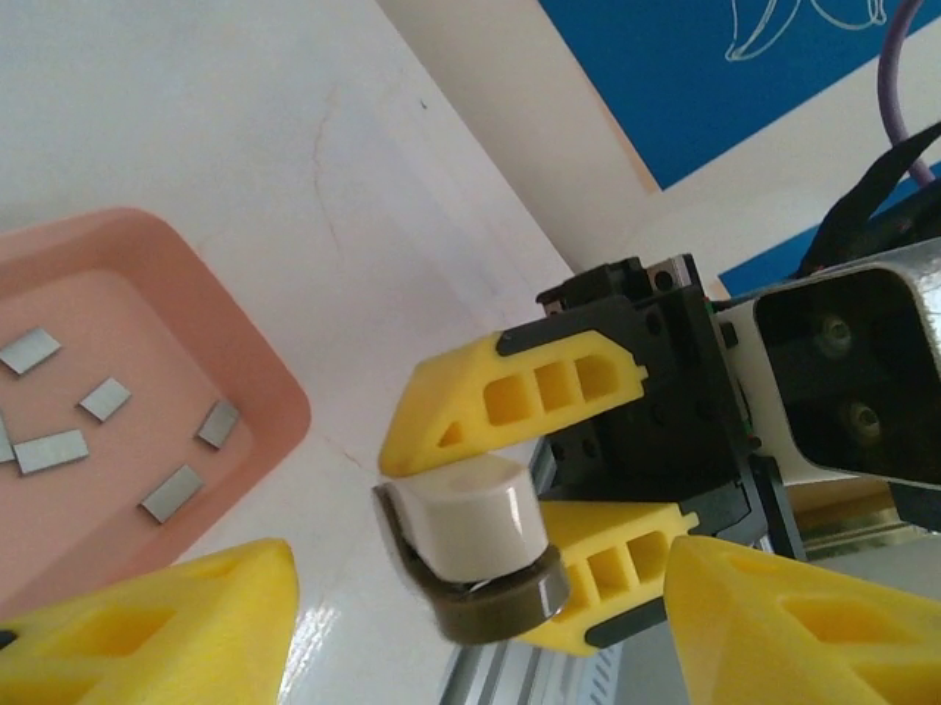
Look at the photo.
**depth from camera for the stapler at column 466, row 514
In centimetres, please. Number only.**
10.0

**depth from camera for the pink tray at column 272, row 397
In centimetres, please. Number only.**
28.2

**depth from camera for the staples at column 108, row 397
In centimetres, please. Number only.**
24.4

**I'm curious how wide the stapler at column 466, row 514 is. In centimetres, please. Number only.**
3.0

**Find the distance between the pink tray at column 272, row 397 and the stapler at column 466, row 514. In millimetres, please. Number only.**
205

